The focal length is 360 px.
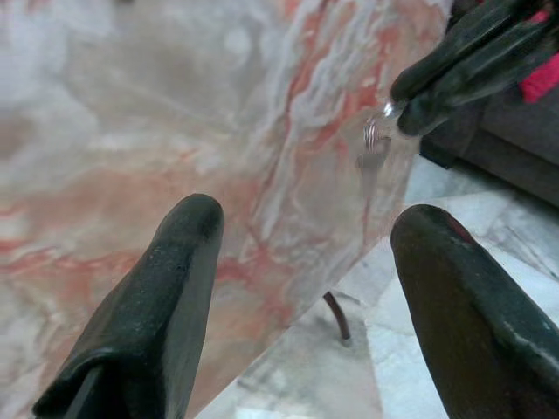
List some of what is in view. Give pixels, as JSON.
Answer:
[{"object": "small key ring", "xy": [377, 134]}]

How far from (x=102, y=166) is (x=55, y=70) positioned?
2.56 inches

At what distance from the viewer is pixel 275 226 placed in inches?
16.79

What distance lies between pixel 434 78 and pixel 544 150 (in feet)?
3.117

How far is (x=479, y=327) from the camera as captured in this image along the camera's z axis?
2.46 inches

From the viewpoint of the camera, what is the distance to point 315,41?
322 millimetres

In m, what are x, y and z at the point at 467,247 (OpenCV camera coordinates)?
(0.041, 0.007, 0.076)

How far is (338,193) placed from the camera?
1.639 feet

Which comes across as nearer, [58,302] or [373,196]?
[58,302]

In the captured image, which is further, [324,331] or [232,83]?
[324,331]

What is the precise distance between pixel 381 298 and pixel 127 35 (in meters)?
0.842

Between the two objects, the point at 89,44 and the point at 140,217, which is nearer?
the point at 89,44

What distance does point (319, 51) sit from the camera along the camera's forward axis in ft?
1.087

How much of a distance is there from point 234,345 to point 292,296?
11.7cm

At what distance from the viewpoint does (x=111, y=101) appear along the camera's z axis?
0.218 metres

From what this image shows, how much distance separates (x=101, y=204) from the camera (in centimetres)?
24.7

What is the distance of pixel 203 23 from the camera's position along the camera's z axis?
0.236 metres

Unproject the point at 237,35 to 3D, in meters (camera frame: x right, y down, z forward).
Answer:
(-0.031, -0.133, 0.260)
